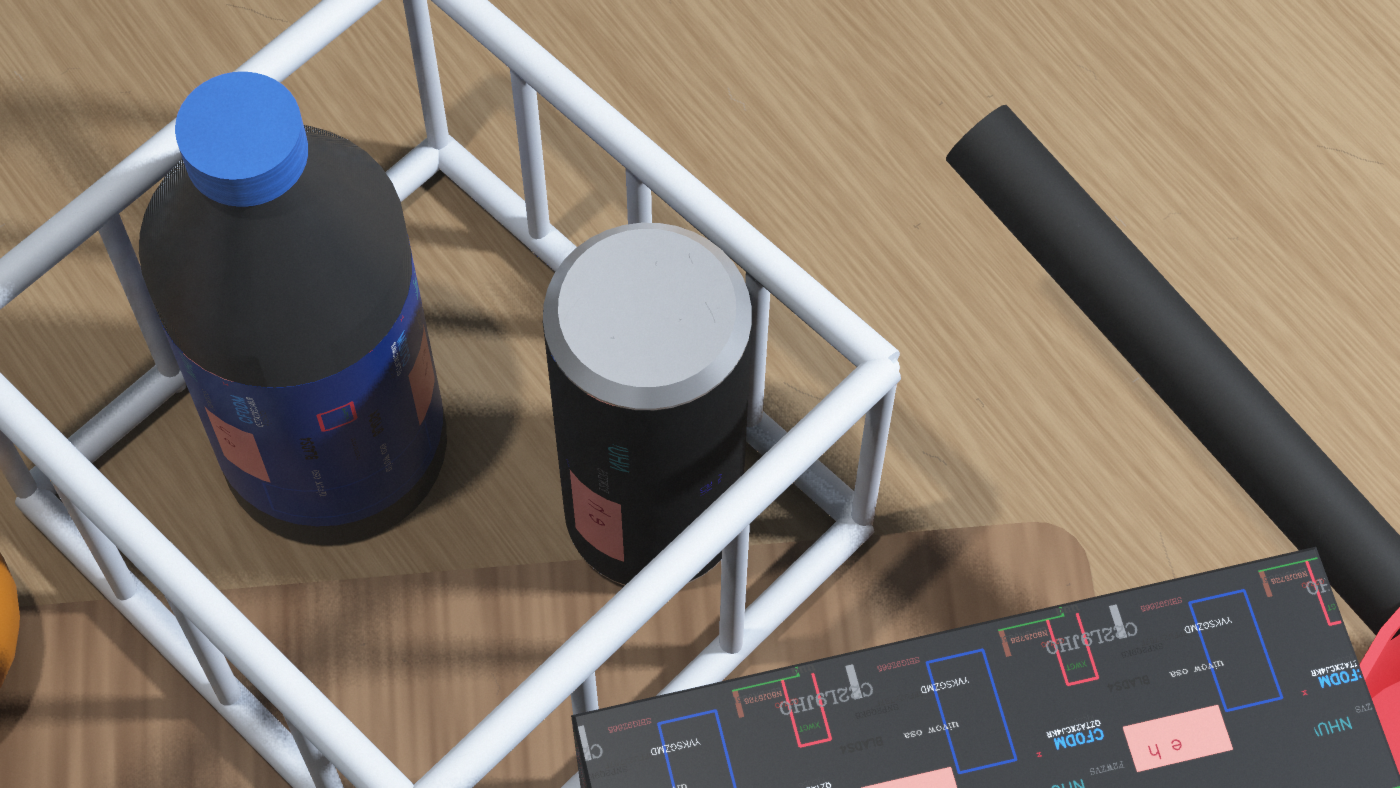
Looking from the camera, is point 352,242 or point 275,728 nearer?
point 352,242

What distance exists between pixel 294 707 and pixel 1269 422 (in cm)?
26.0

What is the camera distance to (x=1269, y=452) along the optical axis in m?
0.67

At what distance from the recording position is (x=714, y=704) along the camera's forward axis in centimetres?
51.7

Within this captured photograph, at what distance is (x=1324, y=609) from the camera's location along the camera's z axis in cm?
52.6

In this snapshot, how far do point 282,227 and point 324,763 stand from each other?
0.15 metres

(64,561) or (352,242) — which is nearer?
(352,242)

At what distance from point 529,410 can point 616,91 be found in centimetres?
11.7

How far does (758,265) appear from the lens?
673 mm

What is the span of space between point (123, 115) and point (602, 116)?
21.1cm

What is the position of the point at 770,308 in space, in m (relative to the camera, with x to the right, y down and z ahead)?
(0.022, -0.027, 0.799)

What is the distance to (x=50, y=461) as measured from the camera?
64.8 cm

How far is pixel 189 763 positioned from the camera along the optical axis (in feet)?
2.41

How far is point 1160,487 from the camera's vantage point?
0.77 m

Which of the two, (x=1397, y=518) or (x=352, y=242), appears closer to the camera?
(x=352, y=242)

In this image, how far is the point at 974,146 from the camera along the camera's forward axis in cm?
68.2

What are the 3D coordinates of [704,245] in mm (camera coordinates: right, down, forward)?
(1, -38, 655)

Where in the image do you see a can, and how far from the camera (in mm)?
(646, 388), 638 mm
